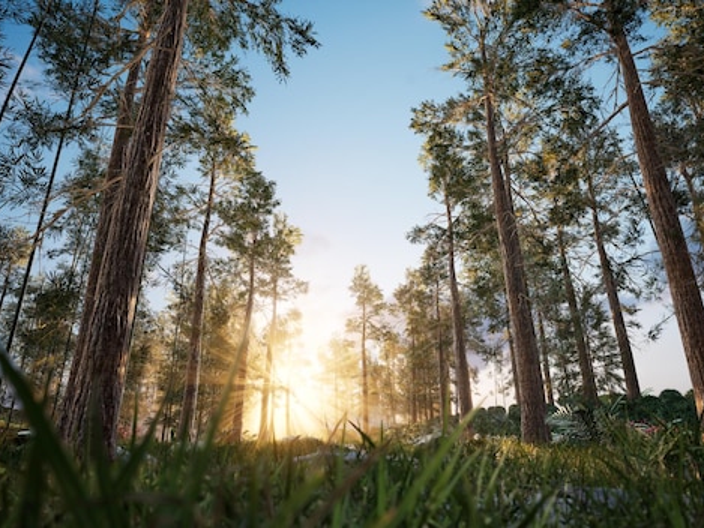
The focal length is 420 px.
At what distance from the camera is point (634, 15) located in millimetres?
7678

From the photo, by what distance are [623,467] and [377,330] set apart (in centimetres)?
3089

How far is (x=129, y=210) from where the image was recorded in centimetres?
523

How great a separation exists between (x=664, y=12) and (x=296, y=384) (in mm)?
12546

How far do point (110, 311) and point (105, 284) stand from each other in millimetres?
337

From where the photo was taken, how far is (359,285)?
110ft

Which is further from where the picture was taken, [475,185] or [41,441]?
[475,185]

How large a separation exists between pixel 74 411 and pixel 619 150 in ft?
47.2

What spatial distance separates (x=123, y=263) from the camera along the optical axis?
4981mm

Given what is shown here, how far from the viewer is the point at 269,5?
7.29 metres

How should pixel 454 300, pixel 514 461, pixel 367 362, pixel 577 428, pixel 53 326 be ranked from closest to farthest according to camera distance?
pixel 514 461 < pixel 577 428 < pixel 53 326 < pixel 454 300 < pixel 367 362

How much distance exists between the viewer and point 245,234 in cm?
1789

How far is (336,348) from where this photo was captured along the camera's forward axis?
43.3m

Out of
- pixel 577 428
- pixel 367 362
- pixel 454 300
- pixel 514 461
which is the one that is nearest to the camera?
pixel 514 461

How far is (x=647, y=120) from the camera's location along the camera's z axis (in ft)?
24.8

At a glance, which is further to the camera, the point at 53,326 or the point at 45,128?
the point at 53,326

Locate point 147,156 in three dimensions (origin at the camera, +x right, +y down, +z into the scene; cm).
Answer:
(-266, -140, 552)

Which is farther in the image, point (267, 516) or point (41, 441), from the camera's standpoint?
point (267, 516)

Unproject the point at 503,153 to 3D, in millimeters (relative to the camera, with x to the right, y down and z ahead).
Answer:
(3853, -2801, 10670)

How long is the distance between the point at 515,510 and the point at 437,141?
1254 cm

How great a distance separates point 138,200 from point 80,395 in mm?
2366

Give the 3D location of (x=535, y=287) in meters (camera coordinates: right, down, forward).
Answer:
(8.78, 1.12, 20.11)

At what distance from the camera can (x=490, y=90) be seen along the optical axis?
36.2 ft
